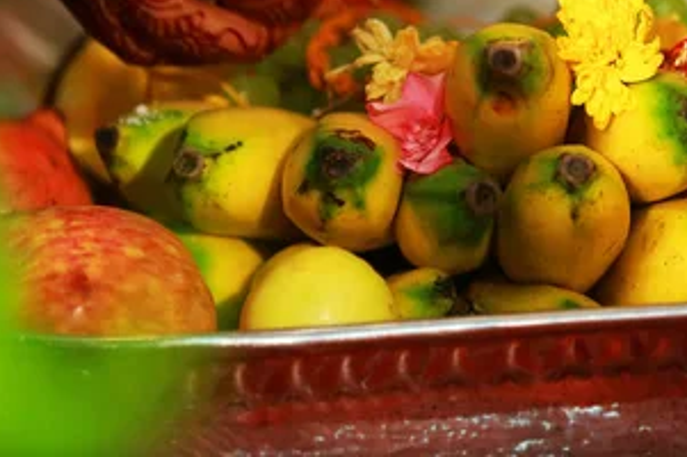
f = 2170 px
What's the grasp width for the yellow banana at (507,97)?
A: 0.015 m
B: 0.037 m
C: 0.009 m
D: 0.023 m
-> B: 0.037 m
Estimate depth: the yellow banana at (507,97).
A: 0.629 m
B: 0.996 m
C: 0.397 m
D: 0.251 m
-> A: 0.629 m
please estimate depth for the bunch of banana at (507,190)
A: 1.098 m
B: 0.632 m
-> B: 0.632 m
